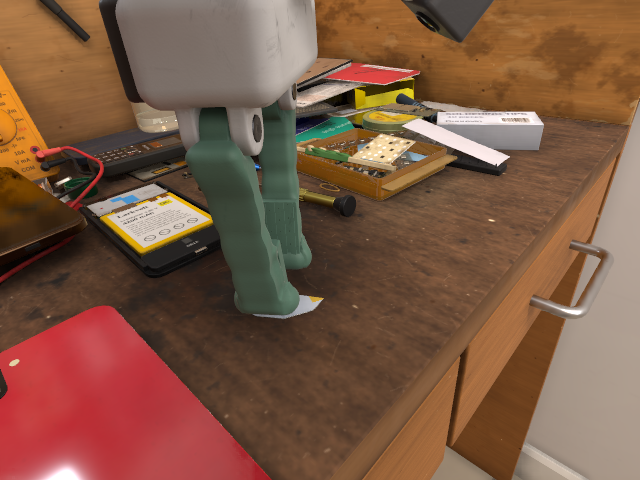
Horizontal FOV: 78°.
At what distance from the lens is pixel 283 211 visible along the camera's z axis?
0.209 metres

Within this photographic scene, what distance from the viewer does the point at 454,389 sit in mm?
236

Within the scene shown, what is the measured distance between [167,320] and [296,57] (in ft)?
0.499

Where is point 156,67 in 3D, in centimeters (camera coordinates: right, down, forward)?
(-4.9, -5.1, 11.9)

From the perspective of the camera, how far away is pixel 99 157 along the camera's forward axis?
40.5 cm

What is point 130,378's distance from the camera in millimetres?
175

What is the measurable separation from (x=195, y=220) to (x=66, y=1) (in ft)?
1.068

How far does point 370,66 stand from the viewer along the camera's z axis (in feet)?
2.031

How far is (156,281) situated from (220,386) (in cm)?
10.0

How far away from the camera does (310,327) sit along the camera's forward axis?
0.205 m

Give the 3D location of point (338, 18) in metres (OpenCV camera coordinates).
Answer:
(0.030, -0.356, 0.639)

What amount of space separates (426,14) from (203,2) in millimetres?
86

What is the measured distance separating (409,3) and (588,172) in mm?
278

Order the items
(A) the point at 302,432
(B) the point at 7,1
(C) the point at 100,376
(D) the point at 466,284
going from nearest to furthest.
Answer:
(A) the point at 302,432, (C) the point at 100,376, (D) the point at 466,284, (B) the point at 7,1

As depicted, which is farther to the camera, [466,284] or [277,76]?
[466,284]

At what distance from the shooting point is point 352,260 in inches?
10.02

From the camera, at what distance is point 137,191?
1.179ft

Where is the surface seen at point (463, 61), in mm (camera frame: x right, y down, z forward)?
(193, -240, 535)

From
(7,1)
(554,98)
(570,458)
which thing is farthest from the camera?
(570,458)

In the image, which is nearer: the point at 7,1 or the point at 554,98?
the point at 7,1

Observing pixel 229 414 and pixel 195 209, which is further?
pixel 195 209

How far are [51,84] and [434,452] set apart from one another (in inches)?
20.29

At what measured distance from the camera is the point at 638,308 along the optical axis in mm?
563
